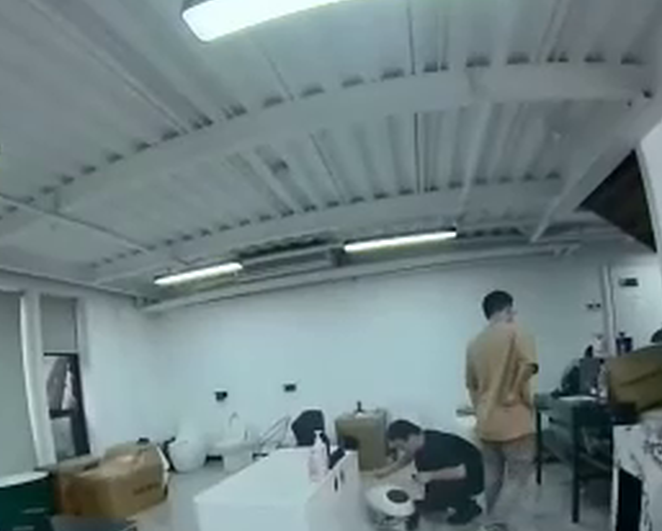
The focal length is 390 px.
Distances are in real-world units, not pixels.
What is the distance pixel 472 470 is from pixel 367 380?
99.94 inches

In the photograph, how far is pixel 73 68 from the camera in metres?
1.86

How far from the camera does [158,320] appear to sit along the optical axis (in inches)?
229.31

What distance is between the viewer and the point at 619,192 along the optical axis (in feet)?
11.22

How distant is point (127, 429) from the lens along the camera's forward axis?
4.95m

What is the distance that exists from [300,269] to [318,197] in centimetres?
137.8

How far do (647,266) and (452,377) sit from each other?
3.21 metres

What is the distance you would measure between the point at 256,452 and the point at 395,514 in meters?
3.09

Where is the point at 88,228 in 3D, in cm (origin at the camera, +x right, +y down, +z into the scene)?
(-216.4, -44.3, 329.6)

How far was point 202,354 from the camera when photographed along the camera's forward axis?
5.56m

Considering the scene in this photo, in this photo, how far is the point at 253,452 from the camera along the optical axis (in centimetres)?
507.4

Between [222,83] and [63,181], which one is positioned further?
[63,181]

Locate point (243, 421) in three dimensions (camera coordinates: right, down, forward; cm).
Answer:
(-128.9, 219.9, 519.1)

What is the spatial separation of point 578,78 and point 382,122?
1.31 metres

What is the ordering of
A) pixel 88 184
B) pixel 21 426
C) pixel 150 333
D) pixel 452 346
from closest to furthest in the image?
pixel 88 184 → pixel 21 426 → pixel 452 346 → pixel 150 333

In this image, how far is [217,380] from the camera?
5.41m

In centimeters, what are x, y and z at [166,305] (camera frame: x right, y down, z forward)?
(-239.3, 49.5, 543.2)

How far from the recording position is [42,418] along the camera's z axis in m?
3.71

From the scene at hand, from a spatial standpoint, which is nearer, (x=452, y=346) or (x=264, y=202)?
(x=264, y=202)

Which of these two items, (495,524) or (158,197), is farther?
(158,197)

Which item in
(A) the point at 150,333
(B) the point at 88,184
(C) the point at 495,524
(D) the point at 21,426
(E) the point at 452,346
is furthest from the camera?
(A) the point at 150,333

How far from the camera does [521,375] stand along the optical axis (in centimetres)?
220.1

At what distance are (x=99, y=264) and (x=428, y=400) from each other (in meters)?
4.71
